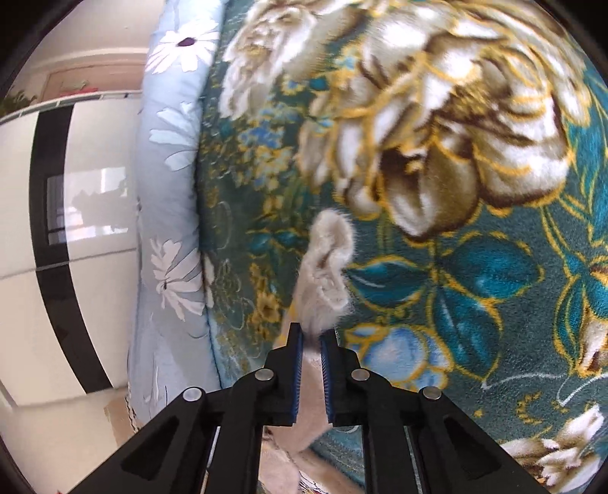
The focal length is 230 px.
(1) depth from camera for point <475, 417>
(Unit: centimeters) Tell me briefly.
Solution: 10.4 cm or so.
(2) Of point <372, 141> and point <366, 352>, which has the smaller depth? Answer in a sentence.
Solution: Point <372, 141> is closer to the camera.
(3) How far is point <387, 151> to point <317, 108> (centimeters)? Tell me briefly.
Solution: Around 7.7 cm.
